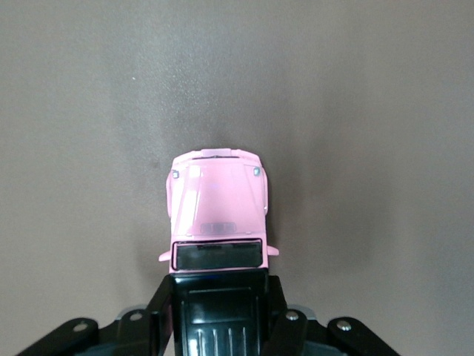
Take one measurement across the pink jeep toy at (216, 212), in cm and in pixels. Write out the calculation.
Actual size ≈ 5.9 cm
Endpoints: (213, 149), (219, 270)
Size in the image = √((219 - 213)² + (270 - 149)²) = 121 px
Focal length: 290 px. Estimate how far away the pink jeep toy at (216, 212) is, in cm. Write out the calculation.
Depth = focal length · actual size / size in the image = 290 · 5.9 / 121 = 14.1 cm
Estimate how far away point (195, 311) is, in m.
0.125
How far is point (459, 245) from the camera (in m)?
0.175
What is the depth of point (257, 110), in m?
0.163
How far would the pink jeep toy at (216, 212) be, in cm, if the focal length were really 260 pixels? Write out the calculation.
Depth = focal length · actual size / size in the image = 260 · 5.9 / 121 = 12.7 cm
